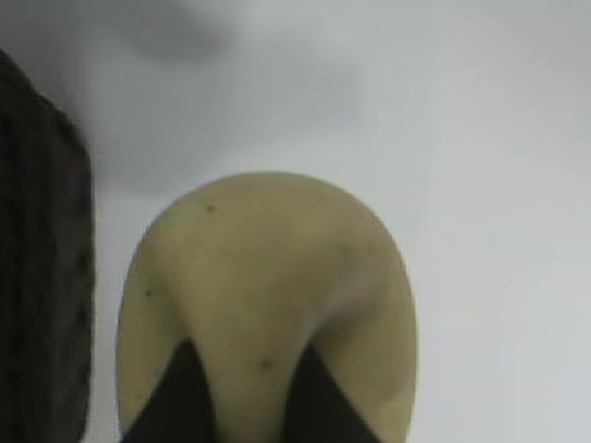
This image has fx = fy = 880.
<question>The spot at pixel (86,81) is how far from the camera? (Unit: inches) Format: JSON</question>
<answer>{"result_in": 12.1}</answer>
<question>Which object lies further away from the lens, the spot at pixel (293,377) or the spot at pixel (406,267)? Format: JSON</question>
<answer>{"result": "spot at pixel (406,267)"}</answer>
<question>Say how much deeper the spot at pixel (0,31) sits than the spot at pixel (262,231). (Unit: inches) Format: JSON</question>
<answer>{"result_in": 7.7}</answer>
<question>How far does the camera sit from the spot at pixel (372,192)? (Unit: inches) Format: JSON</question>
<answer>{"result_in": 11.6}</answer>
<question>Checking: how far is the spot at pixel (514,387) from my camera right now? (Unit: inches) Format: JSON</question>
<answer>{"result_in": 11.6}</answer>
<question>Between the spot at pixel (293,377) and the spot at pixel (514,387), what's the distance? (Unit: inches) Format: JSON</question>
<answer>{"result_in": 8.1}</answer>
